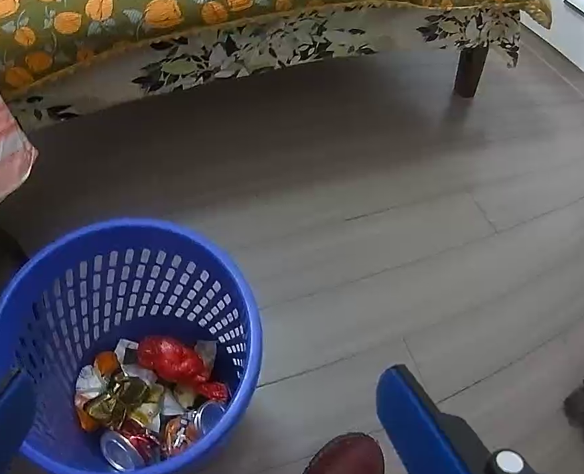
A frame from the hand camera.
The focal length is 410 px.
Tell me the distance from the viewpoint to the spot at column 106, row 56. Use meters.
Roughly 0.513 m from the viewpoint.
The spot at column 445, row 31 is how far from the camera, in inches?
31.5 in or so.
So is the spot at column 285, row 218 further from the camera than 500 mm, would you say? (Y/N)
Y.
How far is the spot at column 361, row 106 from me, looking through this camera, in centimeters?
It's about 94.7 cm away.
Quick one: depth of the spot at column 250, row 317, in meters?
Close to 0.329 m.
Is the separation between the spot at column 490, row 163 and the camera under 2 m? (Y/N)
Y.
